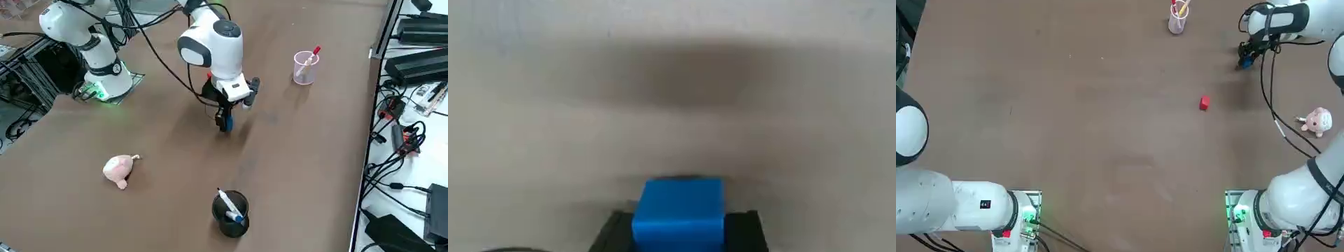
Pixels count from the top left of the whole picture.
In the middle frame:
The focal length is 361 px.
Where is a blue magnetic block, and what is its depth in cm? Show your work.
Position in the image: (679, 237)
Edge pixels: (633, 236), (723, 236)
Size in pixels = 723 − 633 = 90 px
Actual size ≈ 3.2 cm
Distance from the camera = focal length × actual size ÷ size in pixels = 361 × 3.2 ÷ 90 = 12.8 cm
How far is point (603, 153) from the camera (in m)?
0.171
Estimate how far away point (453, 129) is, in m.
0.167
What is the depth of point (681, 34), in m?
0.157
